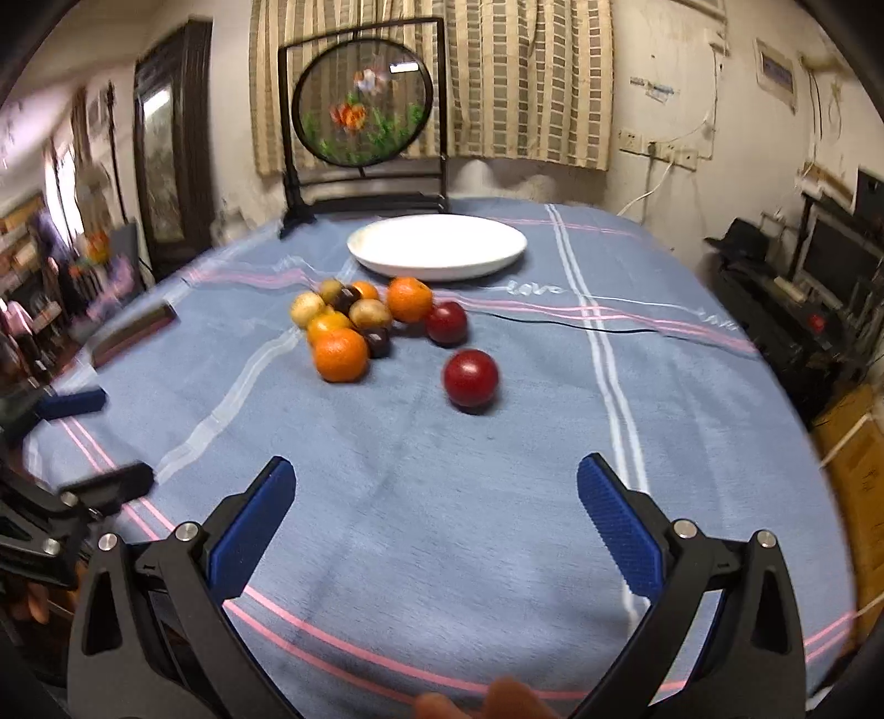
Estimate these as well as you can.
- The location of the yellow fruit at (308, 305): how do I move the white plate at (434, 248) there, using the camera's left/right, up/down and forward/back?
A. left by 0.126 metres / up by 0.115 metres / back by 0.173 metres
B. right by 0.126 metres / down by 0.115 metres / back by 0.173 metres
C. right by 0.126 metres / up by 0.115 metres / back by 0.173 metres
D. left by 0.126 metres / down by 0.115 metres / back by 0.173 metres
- D. left by 0.126 metres / down by 0.115 metres / back by 0.173 metres
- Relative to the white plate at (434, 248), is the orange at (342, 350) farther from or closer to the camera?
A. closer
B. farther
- A. closer
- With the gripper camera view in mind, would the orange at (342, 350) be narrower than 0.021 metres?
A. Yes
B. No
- B. No
